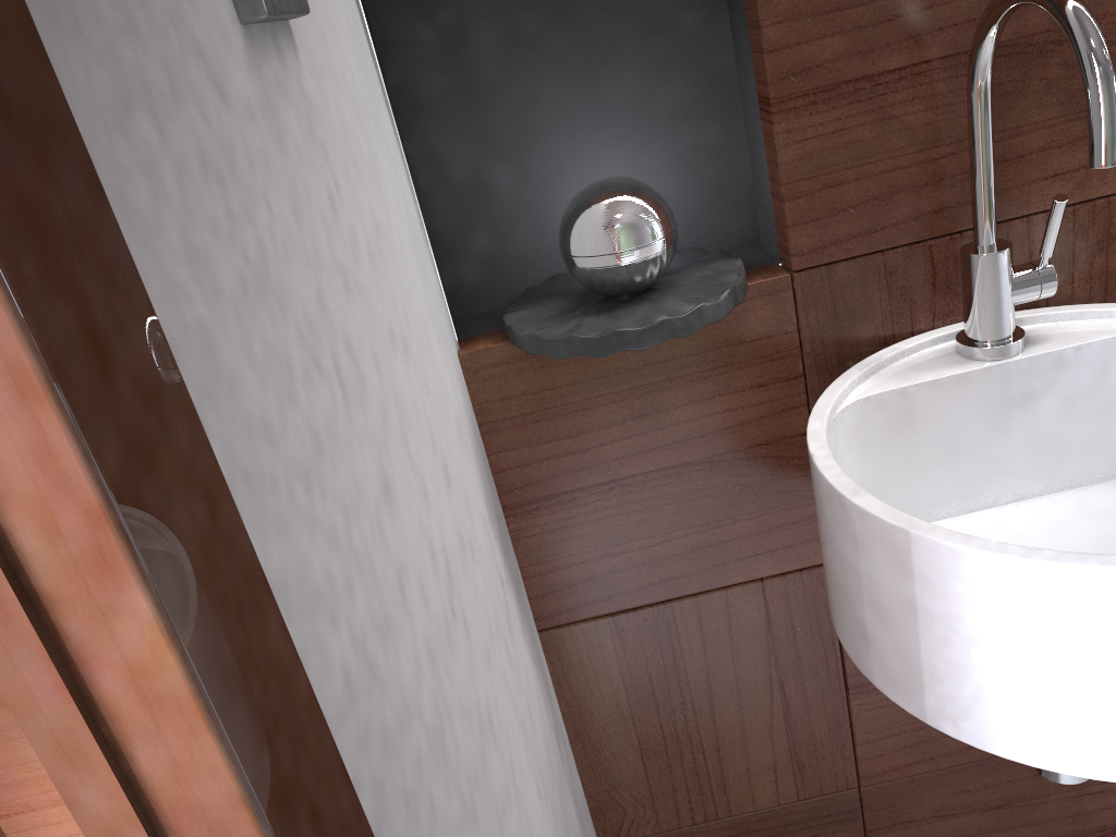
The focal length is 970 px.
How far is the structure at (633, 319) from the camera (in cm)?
87.7
